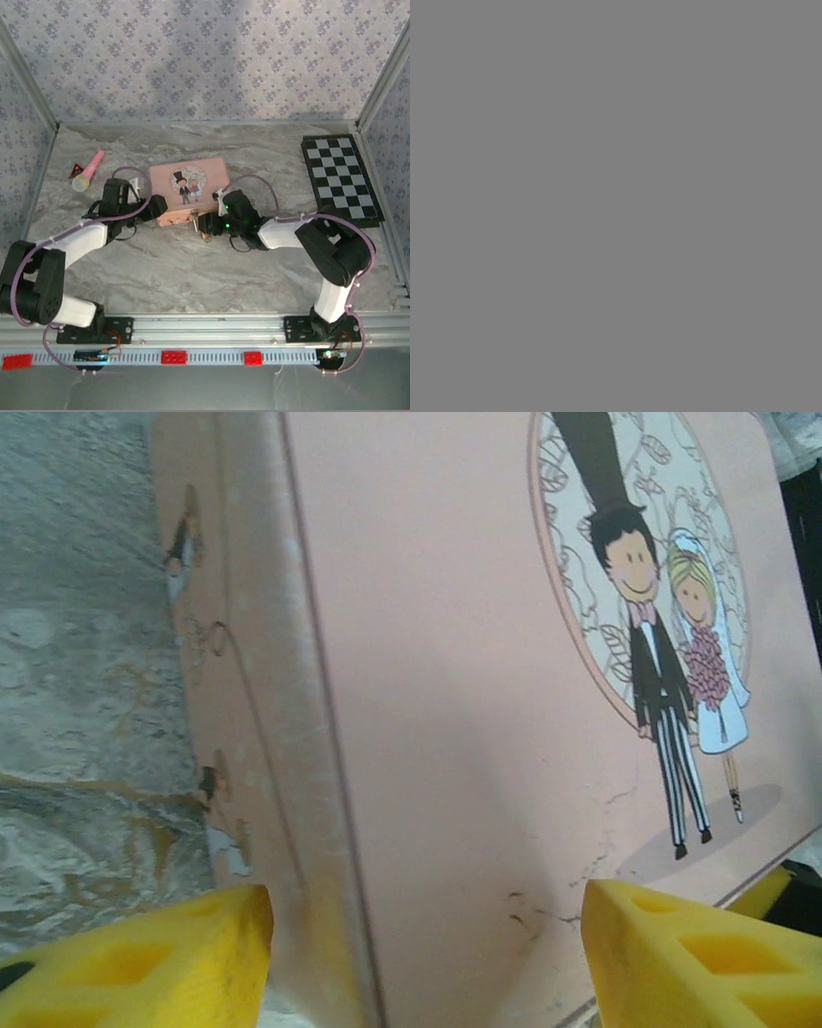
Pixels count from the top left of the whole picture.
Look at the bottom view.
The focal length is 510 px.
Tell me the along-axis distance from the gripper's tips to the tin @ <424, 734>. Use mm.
7
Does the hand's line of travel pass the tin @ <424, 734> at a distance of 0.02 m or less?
Nope
